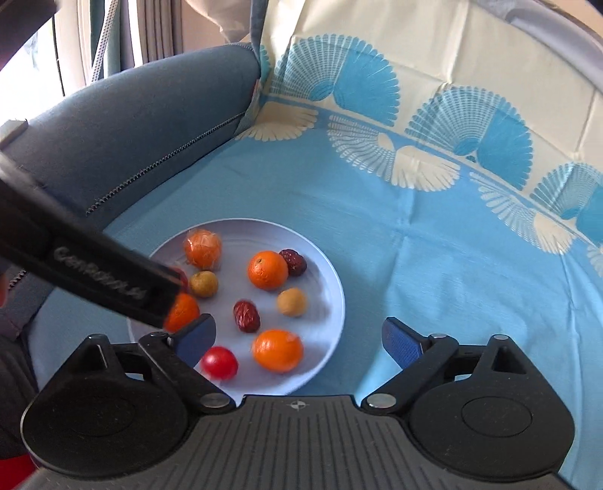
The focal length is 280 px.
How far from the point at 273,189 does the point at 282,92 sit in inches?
10.70

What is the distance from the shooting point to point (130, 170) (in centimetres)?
31.8

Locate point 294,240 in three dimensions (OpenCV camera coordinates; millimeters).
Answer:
(-5, -12, 296)

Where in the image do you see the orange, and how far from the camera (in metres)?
(277, 350), 0.207 metres

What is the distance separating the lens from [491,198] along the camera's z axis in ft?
1.40

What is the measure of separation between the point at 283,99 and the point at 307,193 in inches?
10.73

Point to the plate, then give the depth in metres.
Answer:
[332,301], 0.253 metres

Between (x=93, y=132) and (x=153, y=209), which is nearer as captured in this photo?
(x=93, y=132)

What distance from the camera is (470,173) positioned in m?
0.46

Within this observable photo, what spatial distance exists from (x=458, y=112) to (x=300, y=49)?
33.0 cm

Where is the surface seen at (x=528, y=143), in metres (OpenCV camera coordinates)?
(0.447, -0.214, 0.385)

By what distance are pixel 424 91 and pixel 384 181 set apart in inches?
8.37

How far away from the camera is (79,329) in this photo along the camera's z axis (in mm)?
210

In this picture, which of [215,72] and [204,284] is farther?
[215,72]

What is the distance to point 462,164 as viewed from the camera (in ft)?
1.54

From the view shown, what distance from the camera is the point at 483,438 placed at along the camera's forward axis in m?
0.04

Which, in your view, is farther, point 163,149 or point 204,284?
point 163,149

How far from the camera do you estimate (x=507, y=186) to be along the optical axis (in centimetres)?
45.0

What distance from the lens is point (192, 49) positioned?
75.1 centimetres
